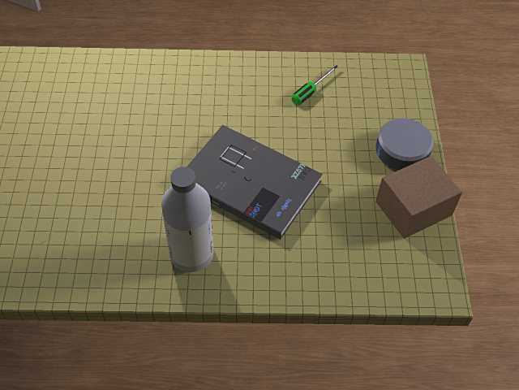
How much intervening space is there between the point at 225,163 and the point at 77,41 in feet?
4.239

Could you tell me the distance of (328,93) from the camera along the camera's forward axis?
1192mm

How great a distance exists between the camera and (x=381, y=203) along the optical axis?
105.2cm

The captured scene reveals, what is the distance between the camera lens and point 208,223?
36.32 inches

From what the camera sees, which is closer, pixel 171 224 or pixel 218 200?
pixel 171 224

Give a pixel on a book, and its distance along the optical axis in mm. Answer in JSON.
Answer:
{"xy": [254, 180], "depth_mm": 1064}

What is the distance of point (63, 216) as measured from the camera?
1042mm

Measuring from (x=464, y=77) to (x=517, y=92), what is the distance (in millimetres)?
160

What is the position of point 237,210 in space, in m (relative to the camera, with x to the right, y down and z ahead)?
(-0.032, 0.023, 1.035)

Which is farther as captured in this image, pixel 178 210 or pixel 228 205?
pixel 228 205

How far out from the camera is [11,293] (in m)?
0.970

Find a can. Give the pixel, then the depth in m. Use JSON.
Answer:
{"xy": [403, 143], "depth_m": 1.089}

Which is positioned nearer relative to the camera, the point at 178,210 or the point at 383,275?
the point at 178,210

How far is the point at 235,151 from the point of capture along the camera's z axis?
3.591ft

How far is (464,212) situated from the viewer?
185.8 centimetres

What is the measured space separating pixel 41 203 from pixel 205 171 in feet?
0.808

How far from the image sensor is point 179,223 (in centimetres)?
89.3

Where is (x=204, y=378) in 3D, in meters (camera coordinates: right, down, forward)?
(-0.122, 0.408, 1.590)

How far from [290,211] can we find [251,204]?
0.058m
